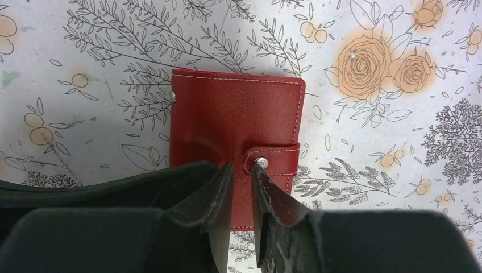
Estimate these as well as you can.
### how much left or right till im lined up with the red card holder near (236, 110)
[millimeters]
3 to the left

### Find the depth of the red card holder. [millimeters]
145

